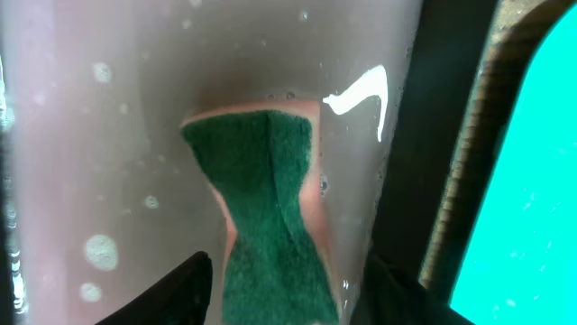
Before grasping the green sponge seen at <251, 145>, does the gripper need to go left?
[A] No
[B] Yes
[B]
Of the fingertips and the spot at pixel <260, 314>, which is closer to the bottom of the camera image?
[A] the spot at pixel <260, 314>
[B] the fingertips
[A]
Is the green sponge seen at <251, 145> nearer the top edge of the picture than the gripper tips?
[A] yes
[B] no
[A]
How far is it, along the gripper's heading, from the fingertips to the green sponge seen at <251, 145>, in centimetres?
1.8 cm
